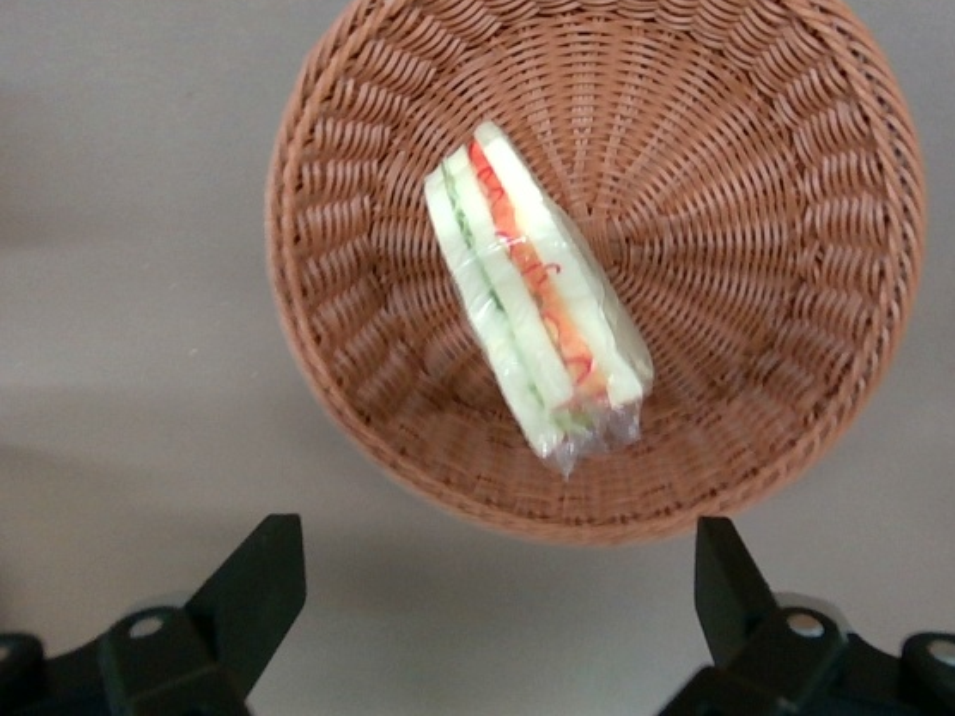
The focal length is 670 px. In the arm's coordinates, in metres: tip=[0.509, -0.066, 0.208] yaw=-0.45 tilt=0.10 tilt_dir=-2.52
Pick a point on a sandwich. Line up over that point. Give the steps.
Sandwich: pixel (535, 304)
Going straight down, the gripper lands at: (530, 398)
Gap right in the image ≈ 0.001 m
Gap up in the image ≈ 0.030 m
Image right, in the arm's axes = (cos(yaw), sin(yaw)) = (cos(-0.45), sin(-0.45)) = (0.900, -0.435)
Image up, in the arm's axes = (-sin(yaw), cos(yaw)) = (0.435, 0.900)
Move = gap right × image right + gap up × image up = 0.001 × (0.900, -0.435) + 0.030 × (0.435, 0.900) = (0.014, 0.027) m
New position = tip + move = (0.509, -0.066) + (0.014, 0.027) = (0.523, -0.039) m
Length of the move = √(0.014² + 0.027²) = 0.030 m
Lined up already (within 0.02 m)? 0.030 ≥ 0.02, so no
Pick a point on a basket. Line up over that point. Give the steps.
Basket: pixel (773, 115)
Going straight down, the gripper lands at: (530, 398)
Gap right in the image ≈ 0.111 m
Gap up in the image ≈ 0.101 m
Image right, in the arm's axes = (cos(yaw), sin(yaw)) = (cos(-0.45), sin(-0.45)) = (0.900, -0.435)
Image up, in the arm's axes = (-sin(yaw), cos(yaw)) = (0.435, 0.900)
Move = gap right × image right + gap up × image up = 0.111 × (0.900, -0.435) + 0.101 × (0.435, 0.900) = (0.144, 0.043) m
New position = tip + move = (0.509, -0.066) + (0.144, 0.043) = (0.653, -0.023) m
Length of the move = √(0.144² + 0.043²) = 0.150 m
Lined up already (within 0.02 m)? 0.150 ≥ 0.02, so no
